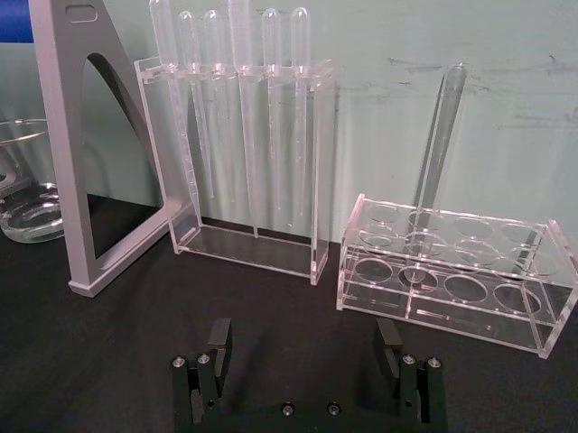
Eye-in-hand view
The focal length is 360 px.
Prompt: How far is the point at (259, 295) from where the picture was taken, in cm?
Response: approx. 31.5 centimetres

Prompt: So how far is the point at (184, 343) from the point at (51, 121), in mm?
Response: approx. 201 millimetres

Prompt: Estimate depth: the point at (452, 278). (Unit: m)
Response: approx. 0.316 metres

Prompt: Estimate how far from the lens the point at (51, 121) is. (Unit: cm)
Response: approx. 27.3 centimetres

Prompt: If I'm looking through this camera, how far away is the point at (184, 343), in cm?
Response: approx. 27.2 centimetres

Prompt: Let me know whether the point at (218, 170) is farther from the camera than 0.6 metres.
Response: no

